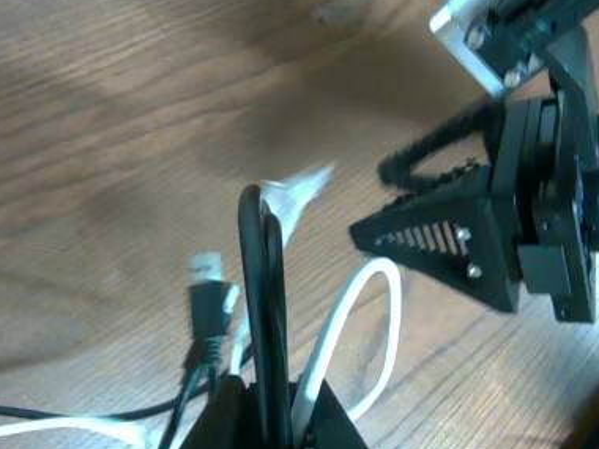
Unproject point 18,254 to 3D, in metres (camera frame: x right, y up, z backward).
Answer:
(-0.175, -0.019, -0.309)

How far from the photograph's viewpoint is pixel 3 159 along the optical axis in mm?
318

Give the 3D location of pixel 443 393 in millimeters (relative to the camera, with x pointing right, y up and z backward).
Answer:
(112, -131, -404)

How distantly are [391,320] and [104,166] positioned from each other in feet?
0.785

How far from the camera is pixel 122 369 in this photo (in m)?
0.317

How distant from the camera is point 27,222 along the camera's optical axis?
1.034 ft

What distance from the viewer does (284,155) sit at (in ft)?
1.308

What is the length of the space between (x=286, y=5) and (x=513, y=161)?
0.297m

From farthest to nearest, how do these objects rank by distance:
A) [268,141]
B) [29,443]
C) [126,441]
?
[268,141], [126,441], [29,443]

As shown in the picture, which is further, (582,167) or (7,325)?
(7,325)

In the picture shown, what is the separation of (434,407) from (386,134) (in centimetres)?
22.4

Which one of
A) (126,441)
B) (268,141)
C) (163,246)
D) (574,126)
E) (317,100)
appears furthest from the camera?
(317,100)

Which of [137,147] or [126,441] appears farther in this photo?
[137,147]

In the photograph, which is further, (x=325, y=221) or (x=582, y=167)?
(x=325, y=221)

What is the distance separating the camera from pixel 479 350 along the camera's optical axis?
0.426m

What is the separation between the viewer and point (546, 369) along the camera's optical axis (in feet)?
1.472

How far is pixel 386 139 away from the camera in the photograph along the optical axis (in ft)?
1.447

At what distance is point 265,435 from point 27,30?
14.24 inches

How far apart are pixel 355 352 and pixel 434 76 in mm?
265

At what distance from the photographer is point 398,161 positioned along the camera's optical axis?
11.14 inches

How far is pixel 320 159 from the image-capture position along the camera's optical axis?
41.0 centimetres

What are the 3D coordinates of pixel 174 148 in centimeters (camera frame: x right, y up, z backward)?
(-9.1, 5.4, -36.5)

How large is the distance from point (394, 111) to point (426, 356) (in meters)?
0.209
